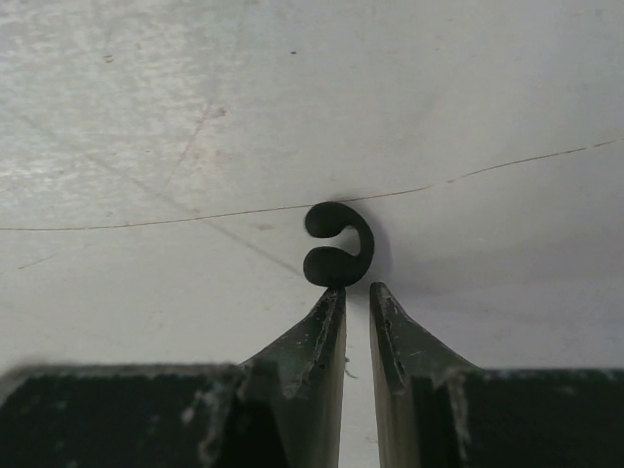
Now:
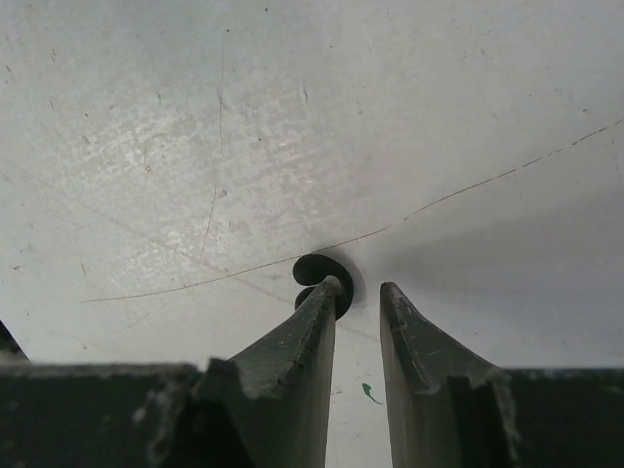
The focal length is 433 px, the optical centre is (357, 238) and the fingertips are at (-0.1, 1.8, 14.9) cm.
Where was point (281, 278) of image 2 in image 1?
[272, 229]
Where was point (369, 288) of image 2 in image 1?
[391, 253]
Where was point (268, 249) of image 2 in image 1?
[264, 192]
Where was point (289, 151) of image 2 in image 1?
[329, 76]
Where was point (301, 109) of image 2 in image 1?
[362, 27]
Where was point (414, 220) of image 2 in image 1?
[460, 184]
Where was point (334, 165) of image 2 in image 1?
[383, 105]
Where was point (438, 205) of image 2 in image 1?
[492, 172]
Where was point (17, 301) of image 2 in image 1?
out of view
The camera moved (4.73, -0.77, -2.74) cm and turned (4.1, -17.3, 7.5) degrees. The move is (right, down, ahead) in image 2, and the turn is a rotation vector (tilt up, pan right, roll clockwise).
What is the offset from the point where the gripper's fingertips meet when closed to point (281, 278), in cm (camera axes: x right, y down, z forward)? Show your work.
Match in image 1: (272, 229)
Lens distortion: small
Corrected for the turn = (272, 229) rotated by (-4.1, 17.3, -7.5) degrees = (405, 263)
Shift in x = 405 - 281 = 124 px
Pixels from centre = 405 - 357 = 48 px
Depth = (focal length * move right - pixels from centre * move ahead) / shift = (433 * 4.73 - 48 * (-2.74)) / 124 = (2048.09 - (-131.52)) / 124 = 2179.61 / 124 = 17.6 cm
Right of the camera = (x - centre x) * depth / focal length = (281 - 357) * 17.6 / 433 = -3.1 cm
Down from the camera = (y - centre y) * depth / focal length = (278 - 238) * 17.6 / 433 = 1.6 cm
Offset = (right, down, depth) - fingertips = (-3.1, 1.6, 17.6) - (-0.1, 1.8, 14.9) = (-3.0, -0.2, 2.7) cm
Would the fingertips close on that exact spot? no
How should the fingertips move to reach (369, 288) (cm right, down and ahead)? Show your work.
Match in image 1: (391, 253)
Lens distortion: small
Corrected for the turn = (391, 253) rotated by (-4.1, 17.3, -7.5) degrees = (534, 273)
Shift in x = 534 - 369 = 165 px
Pixels from centre = 534 - 357 = 177 px
Depth = (focal length * move right - pixels from centre * move ahead) / shift = (433 * 4.73 - 177 * (-2.74)) / 165 = (2048.09 - (-484.98)) / 165 = 2533.07 / 165 = 15.4 cm
Right of the camera = (x - centre x) * depth / focal length = (369 - 357) * 15.4 / 433 = 0.4 cm
Down from the camera = (y - centre y) * depth / focal length = (288 - 238) * 15.4 / 433 = 1.8 cm
Offset = (right, down, depth) - fingertips = (0.4, 1.8, 15.4) - (-0.1, 1.8, 14.9) = (0.5, 0.0, 0.5) cm
Would the fingertips close on that exact spot? yes
